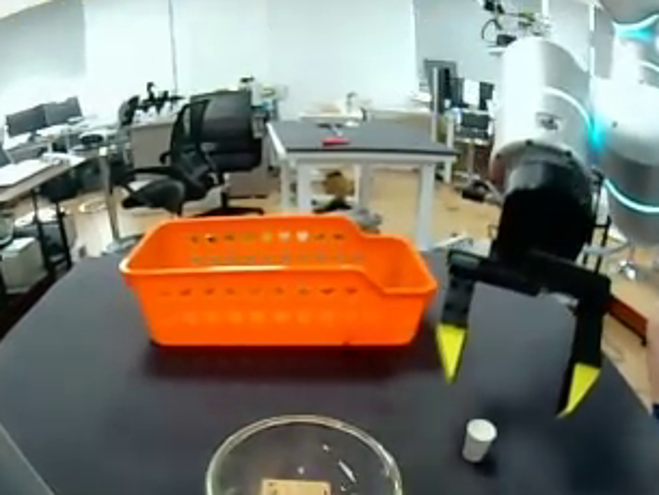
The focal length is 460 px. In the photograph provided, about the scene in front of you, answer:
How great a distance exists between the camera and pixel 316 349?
434 millimetres

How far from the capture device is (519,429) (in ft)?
1.095

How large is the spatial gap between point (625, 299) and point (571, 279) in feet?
8.995

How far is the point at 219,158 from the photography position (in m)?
3.052

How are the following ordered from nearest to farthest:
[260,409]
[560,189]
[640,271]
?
[560,189] < [260,409] < [640,271]

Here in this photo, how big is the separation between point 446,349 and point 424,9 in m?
5.305

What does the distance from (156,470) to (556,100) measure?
17.80 inches

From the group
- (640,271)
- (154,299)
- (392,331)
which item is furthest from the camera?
(640,271)

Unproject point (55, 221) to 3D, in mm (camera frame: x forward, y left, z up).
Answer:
(2298, 1539, 220)

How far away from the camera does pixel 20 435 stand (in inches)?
11.47

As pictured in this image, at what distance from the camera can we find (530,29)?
2013mm

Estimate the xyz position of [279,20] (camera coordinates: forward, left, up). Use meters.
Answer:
(4.582, 0.435, 2.519)

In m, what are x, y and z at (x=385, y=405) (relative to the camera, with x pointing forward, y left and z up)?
(0.359, -0.048, -0.127)

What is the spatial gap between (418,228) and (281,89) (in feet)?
11.242

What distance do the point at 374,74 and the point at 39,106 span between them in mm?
3904

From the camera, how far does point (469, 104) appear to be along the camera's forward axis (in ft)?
16.153

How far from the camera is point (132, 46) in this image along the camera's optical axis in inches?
182.07

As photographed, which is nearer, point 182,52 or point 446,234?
point 446,234

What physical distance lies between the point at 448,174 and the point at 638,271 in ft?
7.626

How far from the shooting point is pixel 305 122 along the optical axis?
8.717 ft

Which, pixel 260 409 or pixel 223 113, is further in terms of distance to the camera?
pixel 223 113

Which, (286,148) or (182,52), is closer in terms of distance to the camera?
(286,148)

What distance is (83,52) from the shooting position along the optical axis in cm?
457.5
